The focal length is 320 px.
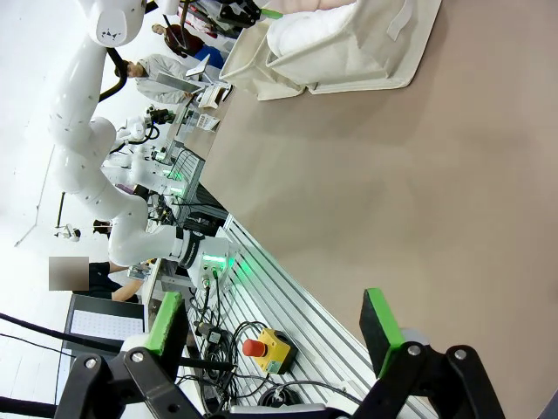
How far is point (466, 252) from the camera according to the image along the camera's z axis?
0.268 metres

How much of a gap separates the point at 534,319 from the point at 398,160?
0.252 m

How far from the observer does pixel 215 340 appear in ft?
2.951

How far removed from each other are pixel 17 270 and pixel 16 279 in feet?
0.613

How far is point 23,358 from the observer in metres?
2.557

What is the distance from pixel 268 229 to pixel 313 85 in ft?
0.971

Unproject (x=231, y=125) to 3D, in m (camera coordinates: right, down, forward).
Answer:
(-0.165, -0.307, 1.037)

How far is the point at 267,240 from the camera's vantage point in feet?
1.948

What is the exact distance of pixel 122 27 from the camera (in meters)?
0.373

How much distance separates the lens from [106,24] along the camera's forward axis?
35.7 cm

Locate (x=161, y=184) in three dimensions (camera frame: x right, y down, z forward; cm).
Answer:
(-81.2, -21.5, 206.6)

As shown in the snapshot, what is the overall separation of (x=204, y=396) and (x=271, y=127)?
0.812 metres

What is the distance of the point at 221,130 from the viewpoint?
3.694ft

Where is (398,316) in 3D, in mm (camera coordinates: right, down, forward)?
(126, 107, 311)

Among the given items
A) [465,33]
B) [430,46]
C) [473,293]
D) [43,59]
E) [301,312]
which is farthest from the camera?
[43,59]

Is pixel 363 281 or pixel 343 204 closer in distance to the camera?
pixel 363 281

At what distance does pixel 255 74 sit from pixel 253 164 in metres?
0.220

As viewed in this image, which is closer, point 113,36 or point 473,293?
point 473,293

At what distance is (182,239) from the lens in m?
0.991

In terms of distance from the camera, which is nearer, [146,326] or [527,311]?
[527,311]

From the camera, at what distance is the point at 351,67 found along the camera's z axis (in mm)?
408

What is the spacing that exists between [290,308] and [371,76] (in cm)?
51.6

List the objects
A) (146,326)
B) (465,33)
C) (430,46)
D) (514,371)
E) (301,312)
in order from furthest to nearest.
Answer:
(146,326) → (301,312) → (430,46) → (465,33) → (514,371)
